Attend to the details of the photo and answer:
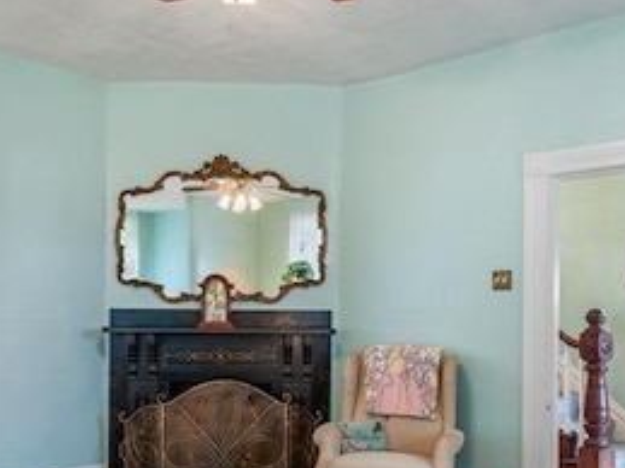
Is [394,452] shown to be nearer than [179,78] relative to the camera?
Yes

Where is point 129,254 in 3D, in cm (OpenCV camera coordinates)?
(-125, 15, 484)

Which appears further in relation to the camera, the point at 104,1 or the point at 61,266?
the point at 61,266

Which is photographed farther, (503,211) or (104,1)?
(503,211)

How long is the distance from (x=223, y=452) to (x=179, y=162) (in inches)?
76.7

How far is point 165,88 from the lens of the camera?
16.3ft

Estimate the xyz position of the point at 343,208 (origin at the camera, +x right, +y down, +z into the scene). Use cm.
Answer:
(20, -16, 503)

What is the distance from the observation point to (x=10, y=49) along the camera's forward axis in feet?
14.2

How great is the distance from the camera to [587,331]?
216 inches

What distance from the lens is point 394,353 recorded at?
14.3 feet

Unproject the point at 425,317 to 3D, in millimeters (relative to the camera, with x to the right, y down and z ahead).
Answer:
(695, 534, 4594)

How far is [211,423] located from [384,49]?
8.04 ft

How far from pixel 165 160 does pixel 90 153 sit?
19.5 inches

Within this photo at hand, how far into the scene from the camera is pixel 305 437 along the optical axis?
4.43 meters

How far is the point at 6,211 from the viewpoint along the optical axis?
4.33m

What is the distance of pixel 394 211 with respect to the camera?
481 cm

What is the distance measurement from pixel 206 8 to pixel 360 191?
5.51 feet

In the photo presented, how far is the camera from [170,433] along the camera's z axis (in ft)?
14.1

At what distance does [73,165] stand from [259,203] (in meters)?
1.25

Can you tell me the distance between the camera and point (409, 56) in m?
4.56

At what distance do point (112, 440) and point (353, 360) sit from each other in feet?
5.42
